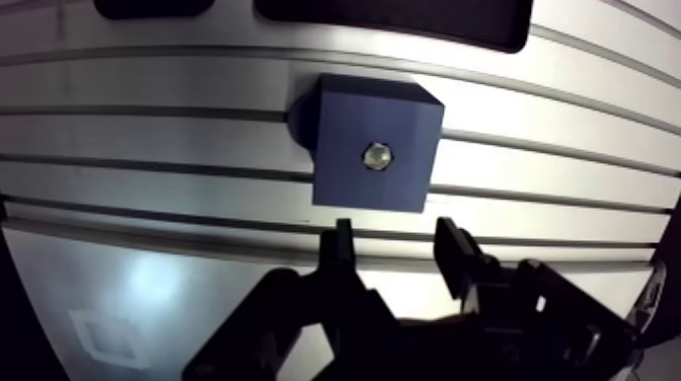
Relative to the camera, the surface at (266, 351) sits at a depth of 10.3 centimeters.
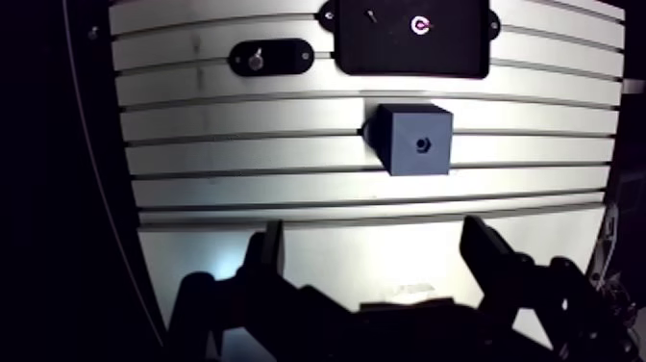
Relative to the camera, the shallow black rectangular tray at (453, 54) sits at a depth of 43.2 centimeters.
